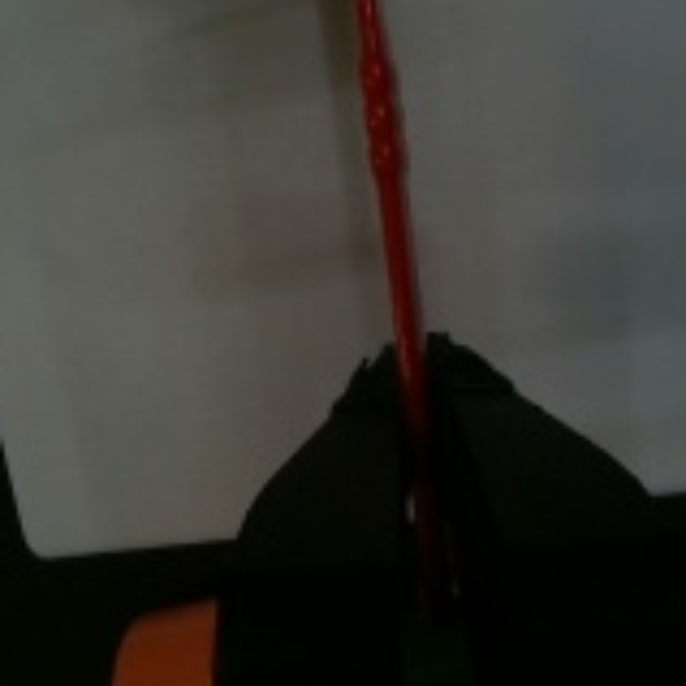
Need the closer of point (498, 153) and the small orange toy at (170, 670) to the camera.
That's point (498, 153).
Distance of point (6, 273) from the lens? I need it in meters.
Maybe 0.239 m.
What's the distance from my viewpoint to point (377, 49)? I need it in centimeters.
About 11.0 cm from the camera.
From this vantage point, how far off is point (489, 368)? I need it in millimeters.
117 mm, roughly.
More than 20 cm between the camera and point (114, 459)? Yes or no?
Yes.
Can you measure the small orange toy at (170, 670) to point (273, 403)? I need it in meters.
It's about 0.073 m.
